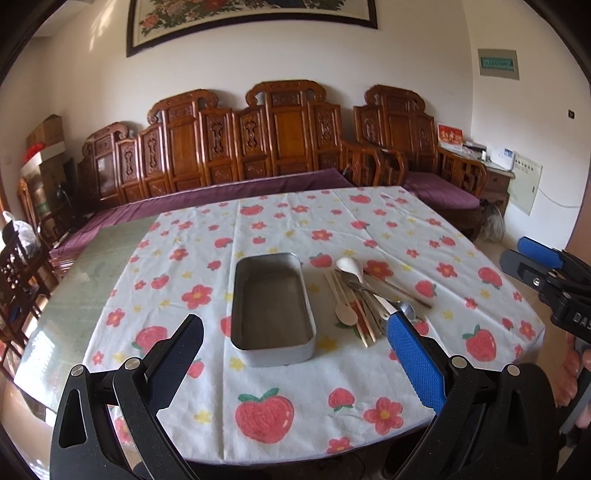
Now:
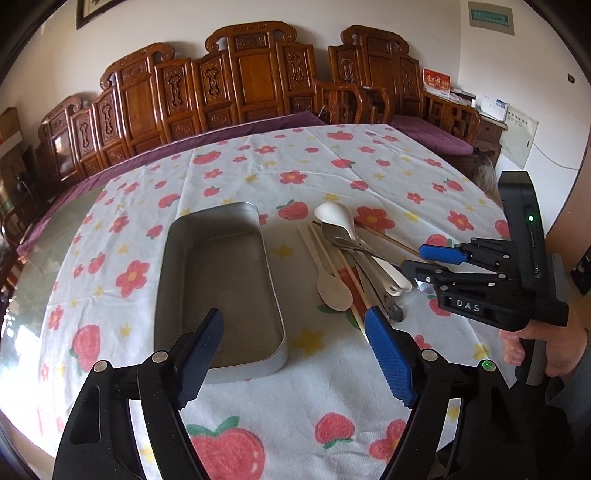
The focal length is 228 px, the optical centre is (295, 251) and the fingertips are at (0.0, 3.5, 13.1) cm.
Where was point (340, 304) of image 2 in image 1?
[350, 322]
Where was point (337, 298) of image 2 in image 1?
[348, 318]
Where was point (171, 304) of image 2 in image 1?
[237, 315]
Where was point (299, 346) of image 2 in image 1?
[321, 347]
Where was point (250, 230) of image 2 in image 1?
[292, 272]
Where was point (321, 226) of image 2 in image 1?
[340, 273]
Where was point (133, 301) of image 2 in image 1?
[199, 312]
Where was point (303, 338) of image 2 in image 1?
[323, 342]
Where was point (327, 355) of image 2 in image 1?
[339, 353]
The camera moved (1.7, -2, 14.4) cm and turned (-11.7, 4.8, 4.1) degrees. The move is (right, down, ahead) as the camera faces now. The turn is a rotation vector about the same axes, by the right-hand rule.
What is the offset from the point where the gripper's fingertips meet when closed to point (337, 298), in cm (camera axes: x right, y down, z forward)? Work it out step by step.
Same point in image 1: (348, 318)
Lens distortion: too large to triangulate
Depth by eye ≈ 23.4 cm
Right of the camera ≈ 4.4 cm
Down from the camera ≈ 5.0 cm
Offset = (right, down, depth) - fingertips = (4.4, 5.0, 23.4) - (0.0, 3.5, 13.1) = (4.4, 1.5, 10.3) cm
Between the fingers? no
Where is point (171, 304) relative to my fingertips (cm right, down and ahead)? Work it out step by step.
Same point in image 1: (237, 315)
Lens distortion: too large to triangulate
Depth by eye ≈ 22.2 cm
Right of the camera ≈ -13.8 cm
Down from the camera ≈ 5.9 cm
Offset = (right, down, depth) - fingertips = (-13.8, 5.9, 22.2) - (0.0, 3.5, 13.1) = (-13.8, 2.4, 9.1) cm
Between the fingers? no
